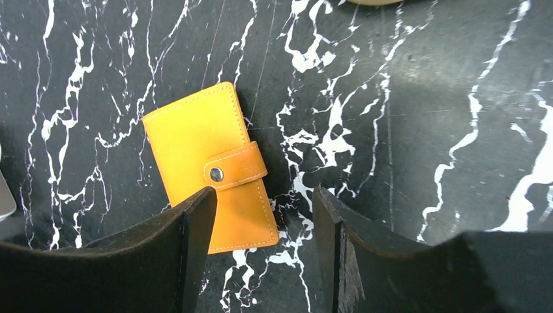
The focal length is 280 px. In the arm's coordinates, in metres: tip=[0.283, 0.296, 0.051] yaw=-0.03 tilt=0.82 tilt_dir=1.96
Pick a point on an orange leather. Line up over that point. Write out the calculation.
Orange leather: pixel (194, 128)
Spot straight below the gripper: (285, 179)
Gap right in the image ~ -0.054 m
Gap up in the image ~ 0.032 m
Image right, in the arm's axes = (cos(yaw), sin(yaw)) = (cos(-0.03), sin(-0.03)) = (1.000, -0.030)
Image up, in the arm's axes = (-sin(yaw), cos(yaw)) = (0.030, 1.000)
Move = gap right * image right + gap up * image up = -0.054 * (1.000, -0.030) + 0.032 * (0.030, 1.000) = (-0.053, 0.034) m
Goal = tip + move = (0.283, 0.296) + (-0.053, 0.034) = (0.230, 0.330) m
Length of the move = sqrt((-0.053)**2 + 0.034**2) = 0.063 m
Lined up before the move (within 0.02 m)? 0.063 >= 0.02, so no
